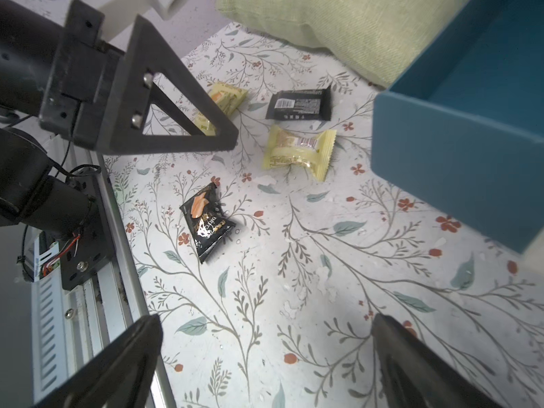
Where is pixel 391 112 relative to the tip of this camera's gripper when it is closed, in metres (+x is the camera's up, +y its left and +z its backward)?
(0.092, -0.062, -0.020)

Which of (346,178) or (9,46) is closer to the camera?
(9,46)

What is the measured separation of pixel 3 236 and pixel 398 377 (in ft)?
1.835

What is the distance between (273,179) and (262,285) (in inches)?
4.66

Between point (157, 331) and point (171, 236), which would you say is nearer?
point (157, 331)

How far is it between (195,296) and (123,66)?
0.655 ft

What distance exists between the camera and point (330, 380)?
178 millimetres

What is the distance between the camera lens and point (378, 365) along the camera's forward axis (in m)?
0.175

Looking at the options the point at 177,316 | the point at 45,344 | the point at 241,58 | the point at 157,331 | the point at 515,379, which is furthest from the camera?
the point at 241,58

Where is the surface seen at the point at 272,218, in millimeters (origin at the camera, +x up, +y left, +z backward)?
(-15, -1, -256)

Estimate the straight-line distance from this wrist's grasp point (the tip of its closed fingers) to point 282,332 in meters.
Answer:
0.120

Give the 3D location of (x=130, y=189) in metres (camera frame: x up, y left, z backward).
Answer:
(0.020, 0.217, -0.343)

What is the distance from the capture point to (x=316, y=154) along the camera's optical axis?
0.825ft

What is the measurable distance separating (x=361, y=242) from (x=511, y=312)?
10.7 cm

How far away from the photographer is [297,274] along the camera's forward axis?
22.1cm

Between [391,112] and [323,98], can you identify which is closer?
[391,112]

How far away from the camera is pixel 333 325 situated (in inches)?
7.65

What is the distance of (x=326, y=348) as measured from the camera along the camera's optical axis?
0.618 feet

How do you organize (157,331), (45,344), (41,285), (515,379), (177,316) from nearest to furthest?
(157,331)
(515,379)
(177,316)
(45,344)
(41,285)

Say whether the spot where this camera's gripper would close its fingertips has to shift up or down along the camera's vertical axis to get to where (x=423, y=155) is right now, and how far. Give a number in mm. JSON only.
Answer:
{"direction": "up", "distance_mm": 73}

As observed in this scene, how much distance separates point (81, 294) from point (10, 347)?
3.88 inches

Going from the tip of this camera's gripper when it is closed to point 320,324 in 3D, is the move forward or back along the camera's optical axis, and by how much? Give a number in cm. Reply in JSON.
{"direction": "forward", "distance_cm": 10.1}

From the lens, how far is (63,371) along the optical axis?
238 millimetres

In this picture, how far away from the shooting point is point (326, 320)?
0.197m

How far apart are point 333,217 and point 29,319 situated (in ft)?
1.280

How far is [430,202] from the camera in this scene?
14.7 centimetres

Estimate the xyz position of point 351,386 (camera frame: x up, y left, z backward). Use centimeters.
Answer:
(-12.7, -5.9, -17.4)
